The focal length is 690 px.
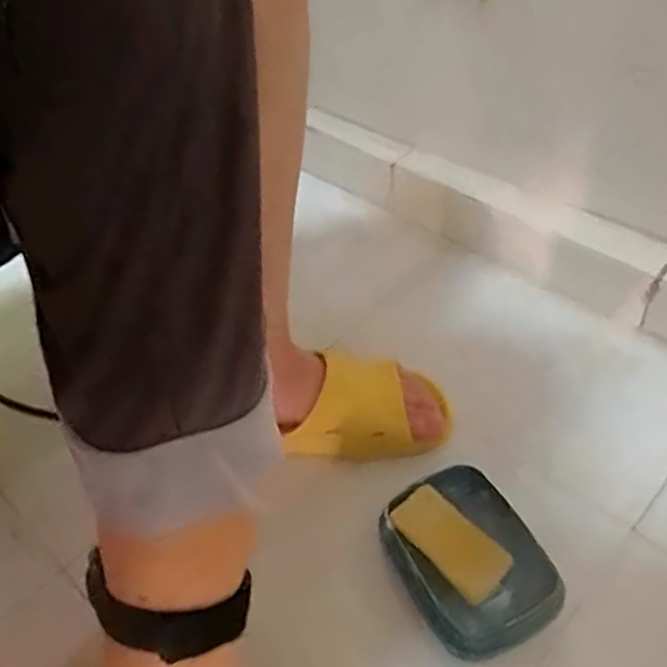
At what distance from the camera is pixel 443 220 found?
2.884 ft

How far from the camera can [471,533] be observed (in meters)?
0.53

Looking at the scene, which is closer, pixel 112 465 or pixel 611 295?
pixel 112 465

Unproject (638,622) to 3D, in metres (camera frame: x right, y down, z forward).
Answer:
(0.237, 0.224, 0.531)

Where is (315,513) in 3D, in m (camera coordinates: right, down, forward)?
(-0.015, 0.155, 0.588)

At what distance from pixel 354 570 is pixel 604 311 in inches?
17.40

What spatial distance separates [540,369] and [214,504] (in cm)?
55.0

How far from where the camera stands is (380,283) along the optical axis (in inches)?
33.87

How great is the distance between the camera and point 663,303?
30.00 inches

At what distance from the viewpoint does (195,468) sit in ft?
0.93

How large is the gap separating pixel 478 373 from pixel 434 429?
0.556ft

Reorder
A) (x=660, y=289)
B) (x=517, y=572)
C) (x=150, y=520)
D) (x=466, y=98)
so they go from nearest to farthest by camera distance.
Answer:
(x=150, y=520) → (x=517, y=572) → (x=660, y=289) → (x=466, y=98)

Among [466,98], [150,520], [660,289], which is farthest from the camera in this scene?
[466,98]

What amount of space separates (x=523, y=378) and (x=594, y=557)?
22.7 centimetres

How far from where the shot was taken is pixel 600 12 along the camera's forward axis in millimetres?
692

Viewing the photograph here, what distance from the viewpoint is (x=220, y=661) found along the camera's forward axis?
1.044 ft

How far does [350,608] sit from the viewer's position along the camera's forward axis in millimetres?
541

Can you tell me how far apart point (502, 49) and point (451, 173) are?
0.558 ft

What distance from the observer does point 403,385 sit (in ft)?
2.15

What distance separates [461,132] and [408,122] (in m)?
0.08

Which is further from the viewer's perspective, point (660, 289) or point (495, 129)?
point (495, 129)

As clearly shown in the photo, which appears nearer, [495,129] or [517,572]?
[517,572]

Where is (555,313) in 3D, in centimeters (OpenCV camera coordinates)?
(25.8, -2.3, 79.6)
